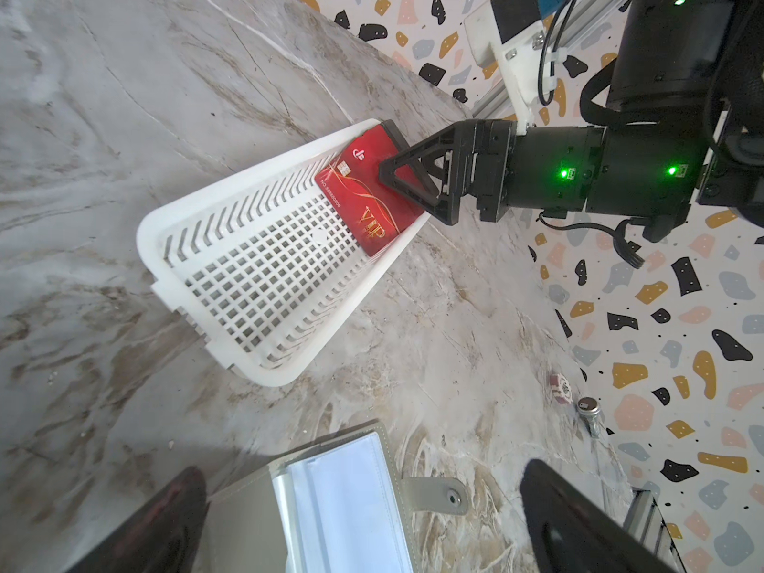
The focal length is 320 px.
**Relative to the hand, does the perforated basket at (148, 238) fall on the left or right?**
left

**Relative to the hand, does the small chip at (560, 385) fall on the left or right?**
right

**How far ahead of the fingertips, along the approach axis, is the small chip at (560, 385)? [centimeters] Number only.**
27.8

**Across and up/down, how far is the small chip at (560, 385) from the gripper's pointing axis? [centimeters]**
26.9 right, 20.9 down

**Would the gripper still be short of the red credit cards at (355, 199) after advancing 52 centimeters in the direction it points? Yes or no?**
no

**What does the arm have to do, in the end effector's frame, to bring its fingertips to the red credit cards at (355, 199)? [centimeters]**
0.7 left, 3.2 up, 23.3 forward

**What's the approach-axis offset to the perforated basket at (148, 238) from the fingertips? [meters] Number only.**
0.084

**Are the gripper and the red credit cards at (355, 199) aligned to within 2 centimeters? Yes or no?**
no

